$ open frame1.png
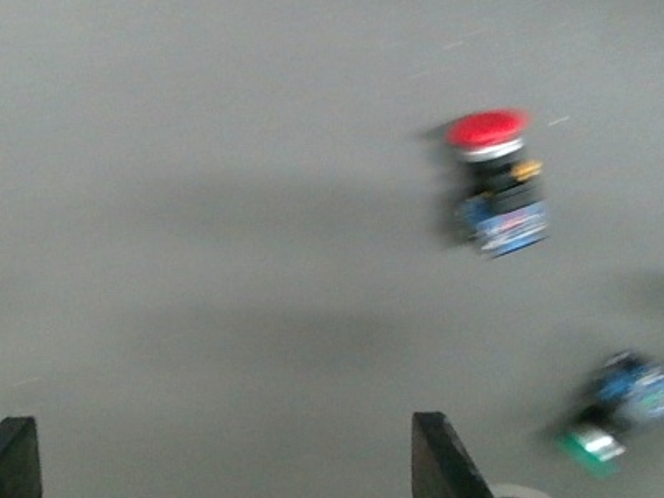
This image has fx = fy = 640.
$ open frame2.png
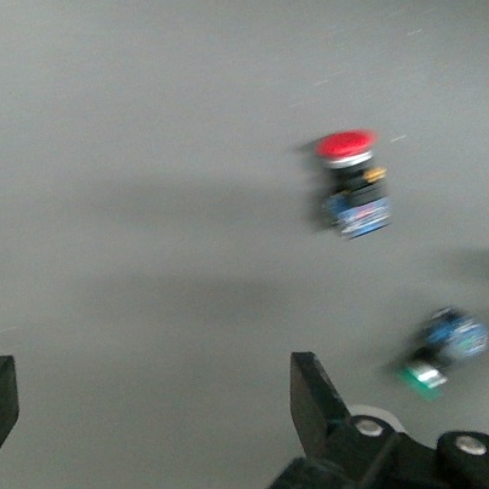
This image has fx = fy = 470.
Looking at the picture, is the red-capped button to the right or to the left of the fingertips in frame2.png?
right
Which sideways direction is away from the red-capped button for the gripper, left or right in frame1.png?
left
